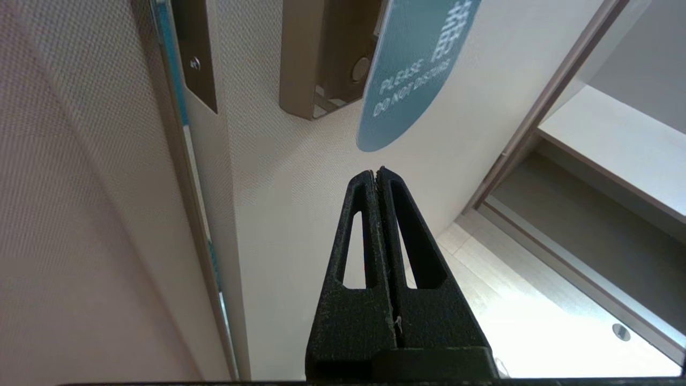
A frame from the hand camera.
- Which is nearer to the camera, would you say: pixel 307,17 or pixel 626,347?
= pixel 307,17
